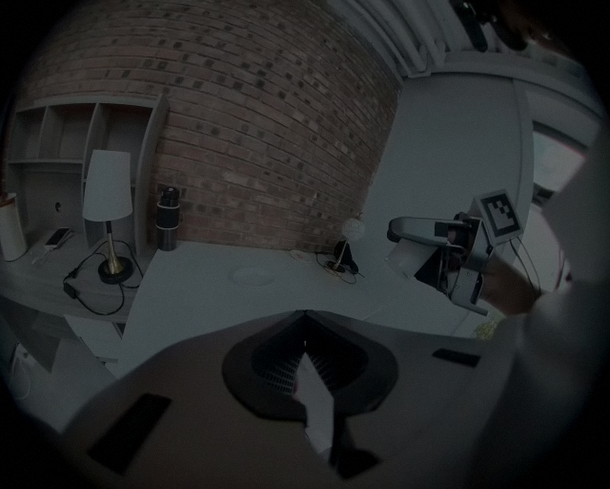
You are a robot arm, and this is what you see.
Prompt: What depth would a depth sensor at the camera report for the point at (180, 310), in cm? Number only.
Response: 29.7

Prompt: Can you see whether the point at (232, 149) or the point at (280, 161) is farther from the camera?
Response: point at (280, 161)

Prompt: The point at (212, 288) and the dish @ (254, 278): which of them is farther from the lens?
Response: dish @ (254, 278)

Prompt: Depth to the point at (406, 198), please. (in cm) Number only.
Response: 92.6

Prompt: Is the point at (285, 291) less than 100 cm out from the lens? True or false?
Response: true

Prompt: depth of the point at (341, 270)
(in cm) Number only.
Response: 90.3

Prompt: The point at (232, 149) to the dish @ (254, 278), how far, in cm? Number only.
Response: 57.6

